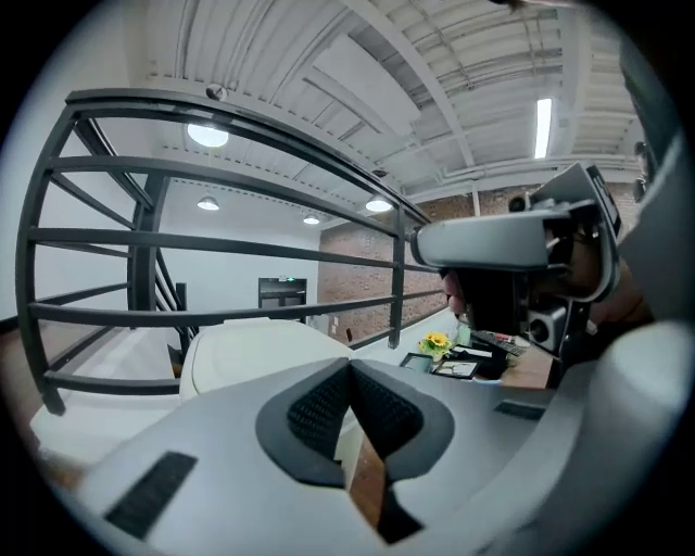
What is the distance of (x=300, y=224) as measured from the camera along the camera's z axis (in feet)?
19.712

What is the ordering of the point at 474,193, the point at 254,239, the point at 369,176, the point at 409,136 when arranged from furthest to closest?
the point at 254,239 > the point at 474,193 > the point at 409,136 > the point at 369,176

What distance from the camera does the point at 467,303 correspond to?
4.31 inches

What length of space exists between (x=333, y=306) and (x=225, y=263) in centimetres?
490.3

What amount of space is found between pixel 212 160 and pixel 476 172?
6075mm

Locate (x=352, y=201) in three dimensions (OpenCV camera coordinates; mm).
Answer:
(180, -2666, 5428)

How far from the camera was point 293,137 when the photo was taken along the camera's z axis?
440 mm

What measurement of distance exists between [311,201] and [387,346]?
0.779 m

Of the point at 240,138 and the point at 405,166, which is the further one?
the point at 405,166

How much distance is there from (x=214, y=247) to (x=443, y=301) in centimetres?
439.1

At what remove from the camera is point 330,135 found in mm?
2625

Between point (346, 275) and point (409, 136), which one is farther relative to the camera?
point (346, 275)

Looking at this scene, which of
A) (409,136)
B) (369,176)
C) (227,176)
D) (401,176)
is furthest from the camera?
(401,176)

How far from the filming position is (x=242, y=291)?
4.452m

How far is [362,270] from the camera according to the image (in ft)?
16.751

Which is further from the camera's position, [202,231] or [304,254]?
[202,231]

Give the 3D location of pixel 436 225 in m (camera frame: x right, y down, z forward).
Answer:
(0.056, -0.033, 0.094)

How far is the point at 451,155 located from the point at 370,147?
1.768 m

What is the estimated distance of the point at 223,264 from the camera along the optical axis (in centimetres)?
401.1

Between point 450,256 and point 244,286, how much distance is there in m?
5.424

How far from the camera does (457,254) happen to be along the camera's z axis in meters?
0.088

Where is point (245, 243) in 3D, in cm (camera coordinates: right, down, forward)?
(-27.1, -9.0, 39.5)

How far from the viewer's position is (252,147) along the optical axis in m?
2.740
